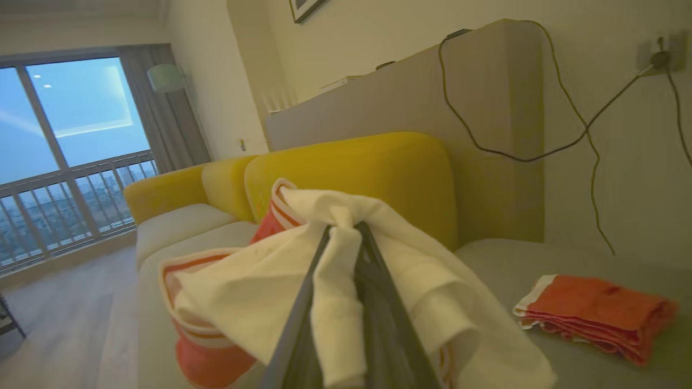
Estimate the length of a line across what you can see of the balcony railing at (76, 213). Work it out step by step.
Real size: about 85.4 cm
Opposite edges: (65, 170), (84, 244)
Size in the image = sqrt((84 - 65)^2 + (244 - 170)^2) = 76 px
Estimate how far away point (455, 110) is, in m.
0.755
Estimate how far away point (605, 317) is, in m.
0.330
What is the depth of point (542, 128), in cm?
76.2
